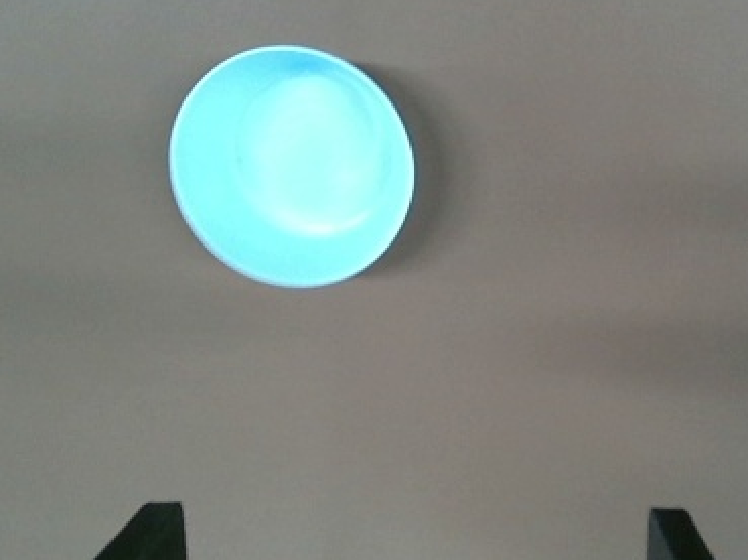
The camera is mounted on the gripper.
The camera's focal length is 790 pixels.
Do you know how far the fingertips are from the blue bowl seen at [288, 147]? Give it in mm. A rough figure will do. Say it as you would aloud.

Two hundred ninety millimetres.

